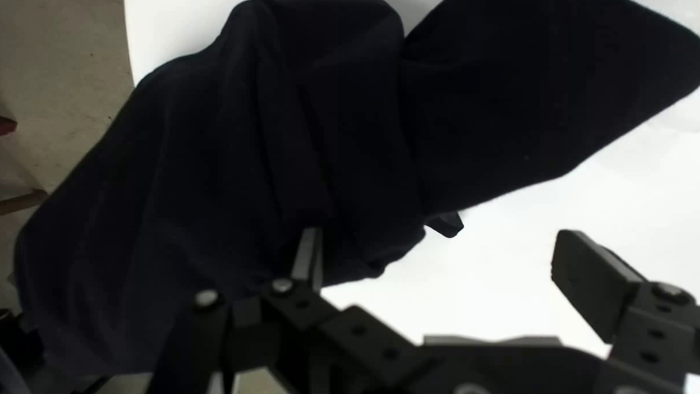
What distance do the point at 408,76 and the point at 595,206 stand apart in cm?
28.0

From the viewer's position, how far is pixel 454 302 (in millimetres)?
409

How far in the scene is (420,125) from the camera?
0.153 m

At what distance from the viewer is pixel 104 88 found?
124.5 centimetres

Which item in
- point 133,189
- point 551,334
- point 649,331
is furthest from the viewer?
point 551,334

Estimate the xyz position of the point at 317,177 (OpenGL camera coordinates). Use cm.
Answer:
(-1.2, 0.7, -15.3)

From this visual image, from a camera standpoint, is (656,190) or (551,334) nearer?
(656,190)

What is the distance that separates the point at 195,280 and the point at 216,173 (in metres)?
0.042

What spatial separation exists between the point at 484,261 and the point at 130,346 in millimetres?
302

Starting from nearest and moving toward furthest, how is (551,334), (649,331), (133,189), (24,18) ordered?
1. (649,331)
2. (133,189)
3. (551,334)
4. (24,18)

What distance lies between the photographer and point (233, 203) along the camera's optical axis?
160 millimetres

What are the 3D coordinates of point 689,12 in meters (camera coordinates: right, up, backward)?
(0.223, 0.122, -0.274)

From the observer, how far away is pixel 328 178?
0.155 metres

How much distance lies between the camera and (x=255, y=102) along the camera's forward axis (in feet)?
0.536

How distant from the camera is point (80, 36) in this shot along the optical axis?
1191mm

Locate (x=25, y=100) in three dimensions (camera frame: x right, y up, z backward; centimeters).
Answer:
(-97.4, 29.0, -128.6)

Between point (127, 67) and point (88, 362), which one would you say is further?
point (127, 67)

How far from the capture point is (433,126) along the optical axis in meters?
0.151

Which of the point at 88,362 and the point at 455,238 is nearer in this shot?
the point at 88,362

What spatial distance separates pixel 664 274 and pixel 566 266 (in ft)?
1.020

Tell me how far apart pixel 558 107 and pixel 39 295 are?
213 mm

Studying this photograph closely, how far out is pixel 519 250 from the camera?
380mm

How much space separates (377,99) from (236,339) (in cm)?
9.5
